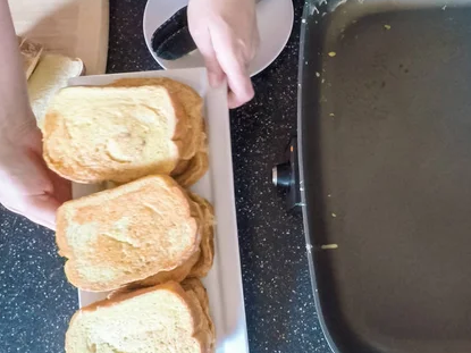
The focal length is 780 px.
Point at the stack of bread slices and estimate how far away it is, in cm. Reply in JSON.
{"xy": [126, 132], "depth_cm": 67.0}
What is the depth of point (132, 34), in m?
0.77
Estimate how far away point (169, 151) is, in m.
0.66
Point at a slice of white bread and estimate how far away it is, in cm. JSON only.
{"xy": [128, 235], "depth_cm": 65.5}
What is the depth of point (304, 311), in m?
0.70
